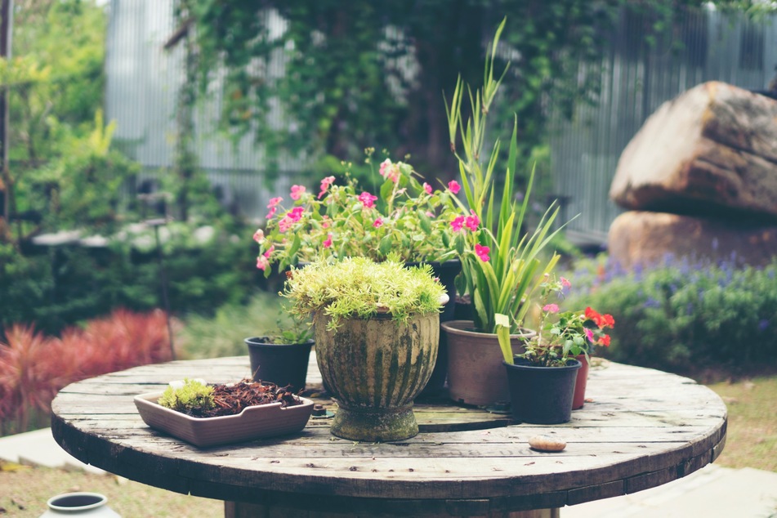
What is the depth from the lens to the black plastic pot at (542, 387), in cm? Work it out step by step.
Edge pixels: (504, 365), (580, 365)
Physical size parallel to the image plane: about 19.8 cm
Size in the image = 580 - 504 = 76 px
Focal length: about 760 px
Depth = focal length * physical size / size in the image = 760 * 19.8 / 76 = 198.0 cm
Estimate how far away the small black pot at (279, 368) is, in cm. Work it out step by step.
Edge pixels: (245, 342), (314, 342)
Physical size parallel to the image plane: about 19.8 cm
Size in the image = 314 - 245 = 69 px
Depth = focal length * physical size / size in the image = 760 * 19.8 / 69 = 218.1 cm
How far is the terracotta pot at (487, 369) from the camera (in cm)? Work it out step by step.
Edge pixels: (472, 321), (472, 405)
Physical size parallel to the image plane: about 23.7 cm
Size in the image = 405 - 321 = 84 px
Depth = focal length * physical size / size in the image = 760 * 23.7 / 84 = 214.4 cm
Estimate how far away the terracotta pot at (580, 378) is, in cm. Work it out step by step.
Edge pixels: (583, 354), (578, 409)
Physical size parallel to the image plane: about 15.7 cm
Size in the image = sqrt((583 - 578)^2 + (409 - 354)^2) = 55 px
Depth = focal length * physical size / size in the image = 760 * 15.7 / 55 = 216.9 cm
